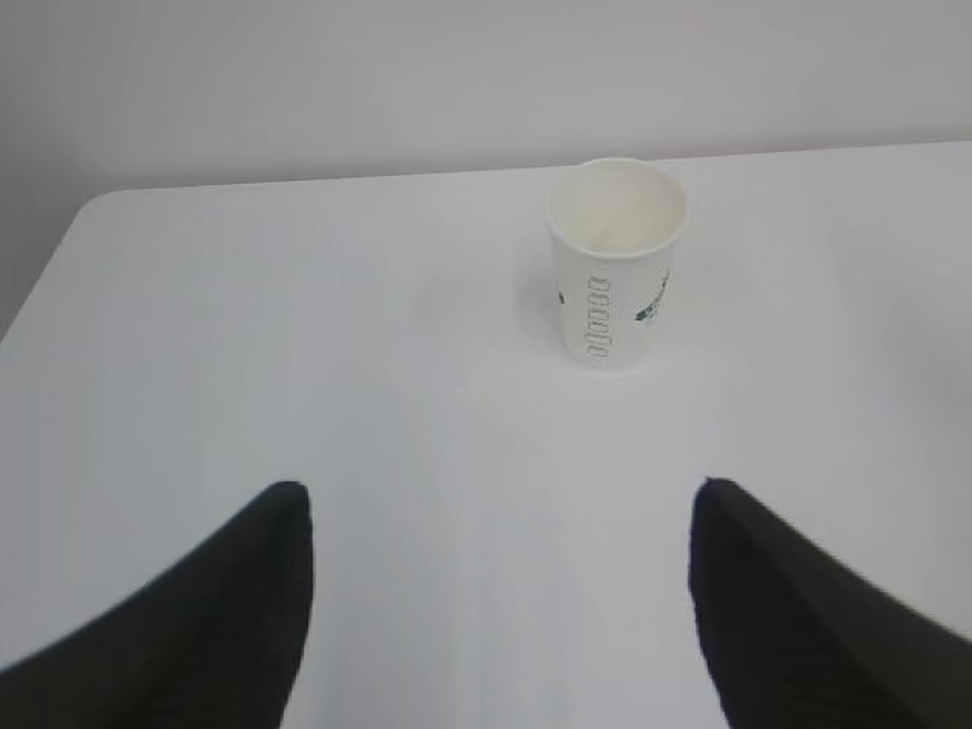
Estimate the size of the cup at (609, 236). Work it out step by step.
Actual size ≈ 13.0 cm
Edge pixels: (575, 357), (632, 160)
Apparent size = √((632 − 575)² + (357 − 160)²) = 205 px
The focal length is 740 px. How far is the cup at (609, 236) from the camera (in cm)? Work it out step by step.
Depth = focal length × actual size / apparent size = 740 × 13.0 / 205 = 46.9 cm
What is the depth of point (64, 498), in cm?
45.7
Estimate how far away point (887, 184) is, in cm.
60.5
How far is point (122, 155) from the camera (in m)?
0.664
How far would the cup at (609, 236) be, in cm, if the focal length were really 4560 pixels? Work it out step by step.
Depth = focal length × actual size / apparent size = 4560 × 13.0 / 205 = 289.2 cm
